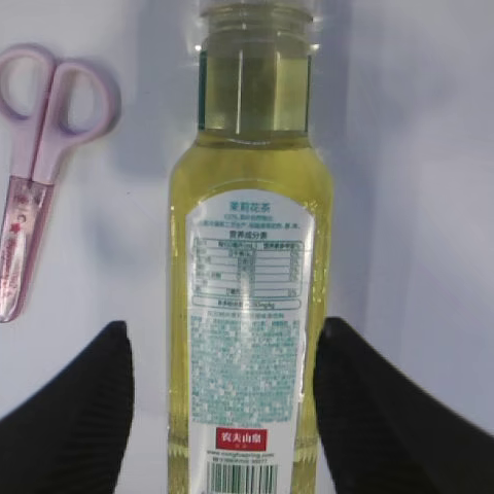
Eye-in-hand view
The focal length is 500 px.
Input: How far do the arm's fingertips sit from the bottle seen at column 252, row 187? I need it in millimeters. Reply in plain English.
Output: The gap between the jaw tips and the bottle seen at column 252, row 187 is about 59 mm.
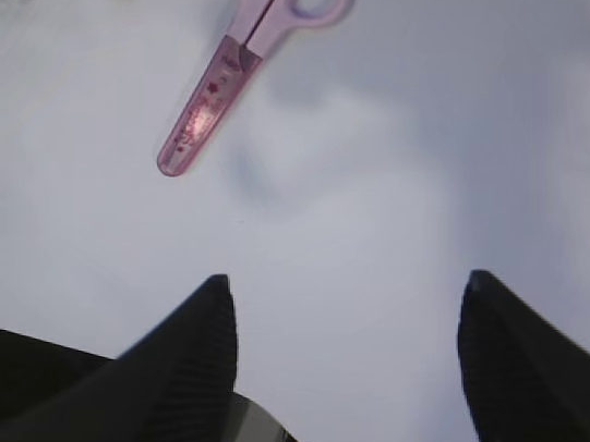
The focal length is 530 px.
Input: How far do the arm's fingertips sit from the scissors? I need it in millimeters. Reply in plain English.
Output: The gap between the jaw tips and the scissors is about 146 mm.
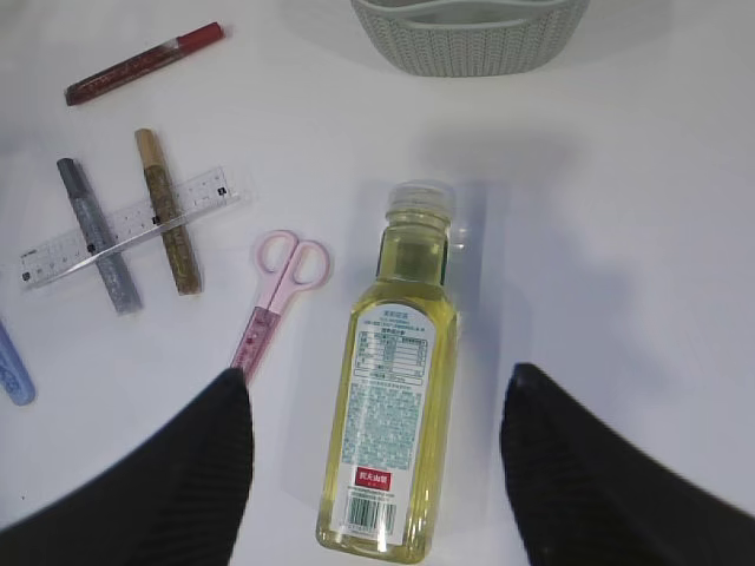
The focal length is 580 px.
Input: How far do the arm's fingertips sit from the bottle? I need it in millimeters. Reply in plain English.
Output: The gap between the jaw tips and the bottle is about 192 mm.
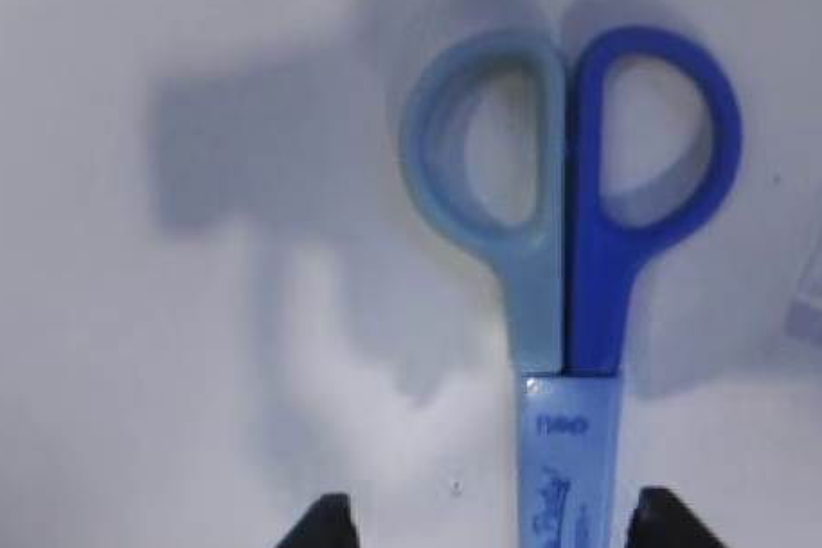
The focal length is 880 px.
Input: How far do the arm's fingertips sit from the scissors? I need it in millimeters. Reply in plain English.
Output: The gap between the jaw tips and the scissors is about 45 mm.
